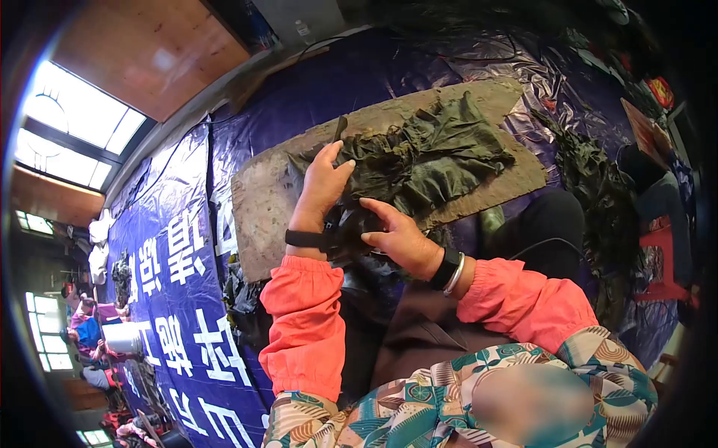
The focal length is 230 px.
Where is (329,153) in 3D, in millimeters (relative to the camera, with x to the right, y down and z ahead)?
(-51, -116, 360)

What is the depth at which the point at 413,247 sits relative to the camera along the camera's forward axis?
0.985ft

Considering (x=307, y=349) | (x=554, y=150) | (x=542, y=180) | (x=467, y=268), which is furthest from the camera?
(x=554, y=150)

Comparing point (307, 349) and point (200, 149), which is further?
point (200, 149)

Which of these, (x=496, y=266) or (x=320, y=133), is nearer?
(x=496, y=266)

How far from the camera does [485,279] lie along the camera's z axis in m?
0.27

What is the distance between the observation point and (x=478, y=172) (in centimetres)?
39.5

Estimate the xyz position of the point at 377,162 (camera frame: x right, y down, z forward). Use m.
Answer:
(0.033, -0.119, 0.430)

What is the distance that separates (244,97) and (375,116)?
46.72 inches

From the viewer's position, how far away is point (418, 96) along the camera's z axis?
0.45m

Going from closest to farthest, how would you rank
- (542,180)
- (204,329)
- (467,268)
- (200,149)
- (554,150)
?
(467,268), (542,180), (554,150), (204,329), (200,149)

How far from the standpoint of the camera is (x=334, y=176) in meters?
0.33

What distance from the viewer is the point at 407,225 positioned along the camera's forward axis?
0.32 metres

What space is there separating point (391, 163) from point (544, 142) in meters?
0.82

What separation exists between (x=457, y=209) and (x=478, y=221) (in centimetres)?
41.9

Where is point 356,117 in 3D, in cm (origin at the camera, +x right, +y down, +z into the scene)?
(-0.9, -23.5, 46.9)

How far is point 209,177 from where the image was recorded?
3.550 feet

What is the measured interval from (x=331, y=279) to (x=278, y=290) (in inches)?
2.97

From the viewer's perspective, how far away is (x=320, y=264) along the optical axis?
31.8cm

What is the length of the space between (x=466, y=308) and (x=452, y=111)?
0.39 metres

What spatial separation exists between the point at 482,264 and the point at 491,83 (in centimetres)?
45.7

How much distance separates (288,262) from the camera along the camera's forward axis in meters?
0.30
